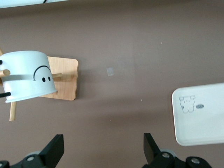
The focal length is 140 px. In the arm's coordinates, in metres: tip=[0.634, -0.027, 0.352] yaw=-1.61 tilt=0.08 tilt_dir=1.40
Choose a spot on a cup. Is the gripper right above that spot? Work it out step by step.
Cup: pixel (27, 75)
Going straight down, the gripper lands at: (117, 94)
Offset right in the picture ≈ -0.151 m
Offset up in the picture ≈ 0.077 m
Picture right, in the arm's axes = (cos(yaw), sin(yaw)) = (cos(-1.61), sin(-1.61)) = (-0.039, -0.999)
Picture up, in the arm's axes = (-sin(yaw), cos(yaw)) = (0.999, -0.039)
Move = offset right × picture right + offset up × picture up = -0.151 × (-0.039, -0.999) + 0.077 × (0.999, -0.039) = (0.083, 0.148) m
Goal = tip + move = (0.634, -0.027) + (0.083, 0.148) = (0.717, 0.121) m
Length of the move = √(0.083² + 0.148²) = 0.170 m
Lined up (within 0.02 m)? 0.170 ≥ 0.02, so no
